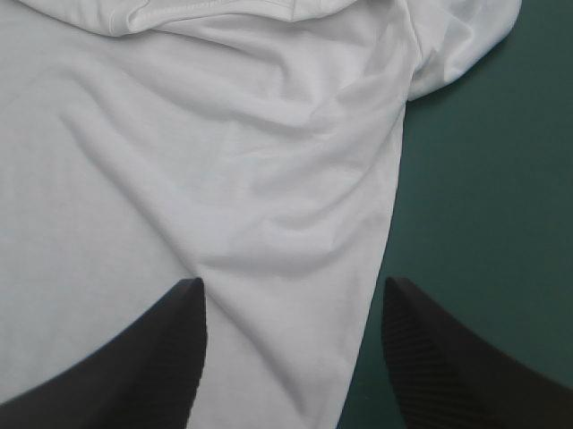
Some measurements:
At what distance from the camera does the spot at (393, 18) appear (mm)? 371 mm
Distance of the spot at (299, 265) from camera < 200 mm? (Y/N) N
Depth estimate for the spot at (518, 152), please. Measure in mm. 311 mm
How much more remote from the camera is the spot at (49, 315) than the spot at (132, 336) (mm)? 232 mm
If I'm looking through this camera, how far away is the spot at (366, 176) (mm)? 312 mm
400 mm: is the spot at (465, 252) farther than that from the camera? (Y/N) N
